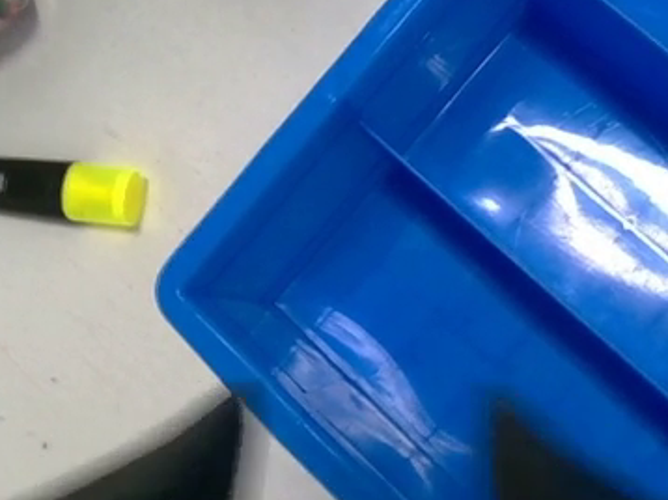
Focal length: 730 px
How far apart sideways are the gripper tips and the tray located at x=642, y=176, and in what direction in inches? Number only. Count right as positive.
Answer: 4.1
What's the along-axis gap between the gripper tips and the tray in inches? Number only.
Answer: 5.7
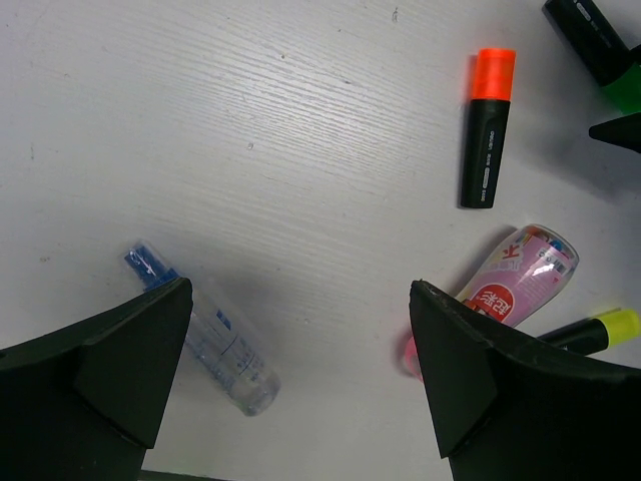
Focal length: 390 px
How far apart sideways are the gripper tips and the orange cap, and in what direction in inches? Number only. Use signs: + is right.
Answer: 4.8
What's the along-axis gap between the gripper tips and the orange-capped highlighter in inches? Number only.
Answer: 6.0
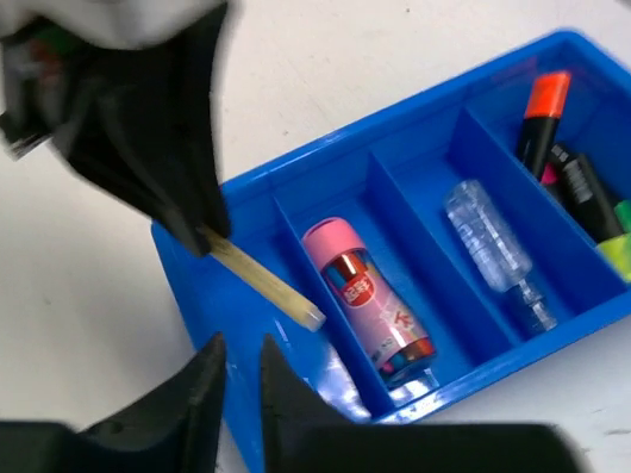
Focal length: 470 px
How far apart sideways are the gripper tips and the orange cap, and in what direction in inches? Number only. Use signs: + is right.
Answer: 8.8
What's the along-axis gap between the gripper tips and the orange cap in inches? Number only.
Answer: 10.2
